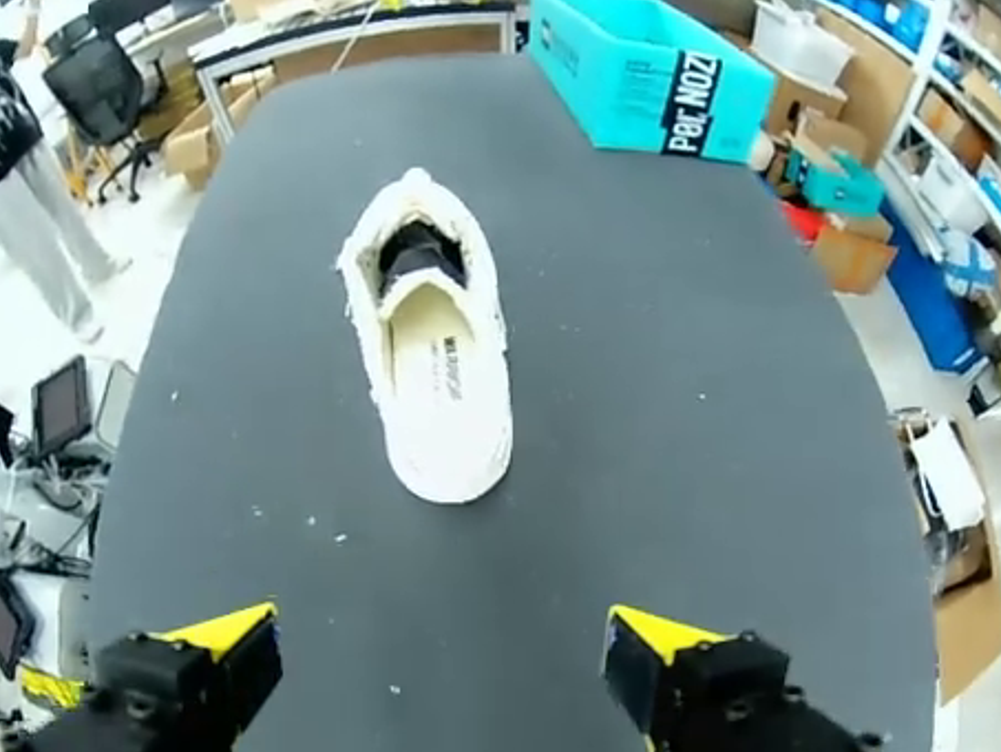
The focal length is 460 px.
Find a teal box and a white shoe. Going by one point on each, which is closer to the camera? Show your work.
Teal box: pixel (650, 80), depth ≈ 34.1 cm
White shoe: pixel (414, 264), depth ≈ 26.7 cm
Compare the depths: 26.7 < 34.1
Answer: white shoe
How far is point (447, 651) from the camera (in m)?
0.246
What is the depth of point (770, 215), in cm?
38.6
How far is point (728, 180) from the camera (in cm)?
41.3
